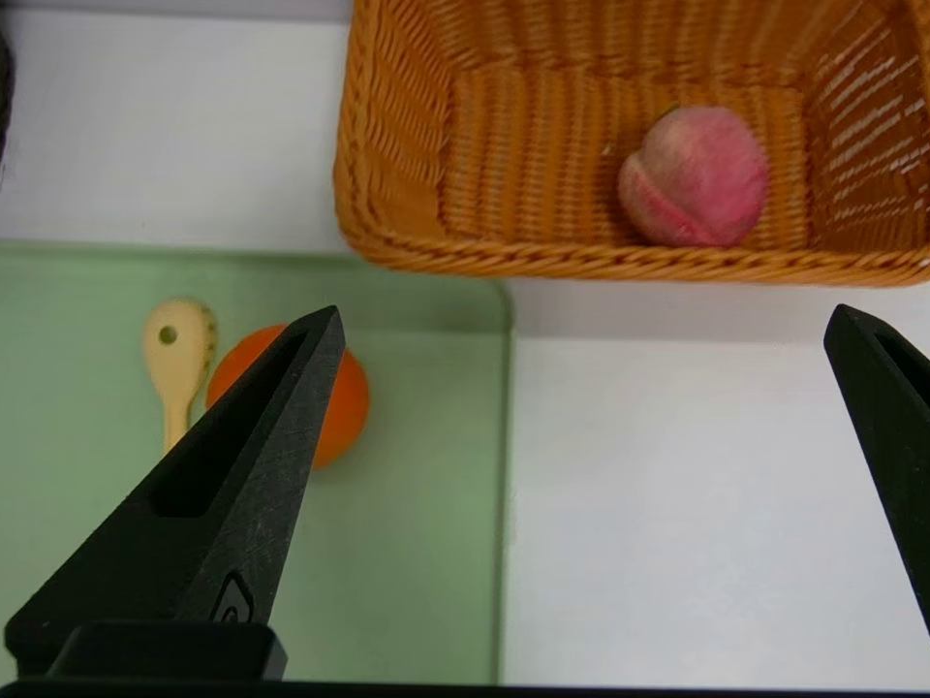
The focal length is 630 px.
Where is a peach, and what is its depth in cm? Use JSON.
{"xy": [694, 176], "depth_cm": 30.1}
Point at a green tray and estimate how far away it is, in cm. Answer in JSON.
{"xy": [29, 466], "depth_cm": 33.7}
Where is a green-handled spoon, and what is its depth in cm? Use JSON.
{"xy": [176, 352], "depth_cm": 33.4}
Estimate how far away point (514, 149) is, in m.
0.38
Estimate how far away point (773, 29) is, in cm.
36.6
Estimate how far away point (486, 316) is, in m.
0.36
